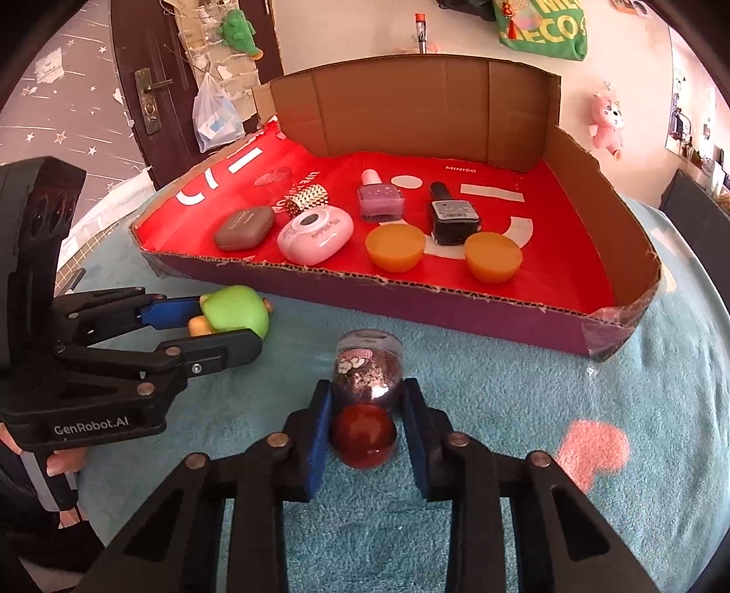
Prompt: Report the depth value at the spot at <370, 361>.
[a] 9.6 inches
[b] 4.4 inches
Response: b

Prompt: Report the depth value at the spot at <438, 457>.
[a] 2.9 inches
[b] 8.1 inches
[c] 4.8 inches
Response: a

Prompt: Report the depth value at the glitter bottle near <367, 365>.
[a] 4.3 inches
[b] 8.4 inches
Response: a

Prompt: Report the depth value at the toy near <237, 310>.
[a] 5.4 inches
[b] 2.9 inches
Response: a

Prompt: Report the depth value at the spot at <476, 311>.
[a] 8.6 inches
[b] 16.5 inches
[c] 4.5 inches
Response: c

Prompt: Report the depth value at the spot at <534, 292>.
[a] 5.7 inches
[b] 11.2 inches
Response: a

